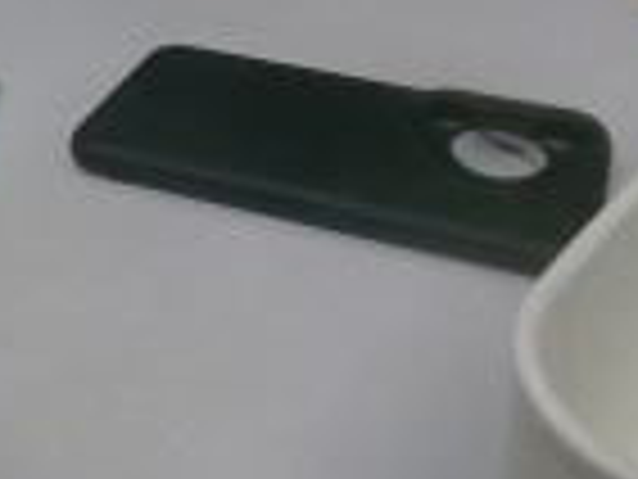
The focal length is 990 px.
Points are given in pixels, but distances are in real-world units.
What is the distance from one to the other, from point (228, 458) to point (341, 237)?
85 mm

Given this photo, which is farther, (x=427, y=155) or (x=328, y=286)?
(x=427, y=155)

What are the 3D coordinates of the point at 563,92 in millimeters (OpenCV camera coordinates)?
(88, -54, 359)

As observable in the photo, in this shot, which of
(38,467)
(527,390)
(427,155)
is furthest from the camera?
(427,155)

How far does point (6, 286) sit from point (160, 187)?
0.059 metres

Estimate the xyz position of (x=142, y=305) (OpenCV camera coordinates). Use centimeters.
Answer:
(-4.7, 1.7, 26.2)

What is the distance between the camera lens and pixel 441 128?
31.6cm

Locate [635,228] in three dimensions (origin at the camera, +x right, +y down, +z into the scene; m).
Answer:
(0.047, -0.002, 0.151)

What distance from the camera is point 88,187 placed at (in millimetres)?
302

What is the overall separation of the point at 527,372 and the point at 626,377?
0.281 feet

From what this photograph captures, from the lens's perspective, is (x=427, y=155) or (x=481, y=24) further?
(x=481, y=24)

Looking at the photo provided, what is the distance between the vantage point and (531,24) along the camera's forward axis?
403mm

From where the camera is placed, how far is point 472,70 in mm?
371

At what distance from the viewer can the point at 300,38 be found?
0.386 m

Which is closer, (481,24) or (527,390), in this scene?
(527,390)

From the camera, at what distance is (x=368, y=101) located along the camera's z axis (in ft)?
1.083

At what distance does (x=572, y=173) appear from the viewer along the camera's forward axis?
300 mm

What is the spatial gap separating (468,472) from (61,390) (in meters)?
0.097

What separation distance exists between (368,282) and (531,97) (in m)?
0.121

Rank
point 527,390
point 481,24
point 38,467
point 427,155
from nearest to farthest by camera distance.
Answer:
point 527,390, point 38,467, point 427,155, point 481,24

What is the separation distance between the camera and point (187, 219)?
292 mm

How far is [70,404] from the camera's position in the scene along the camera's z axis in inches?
9.21

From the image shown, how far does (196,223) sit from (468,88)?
12.5cm
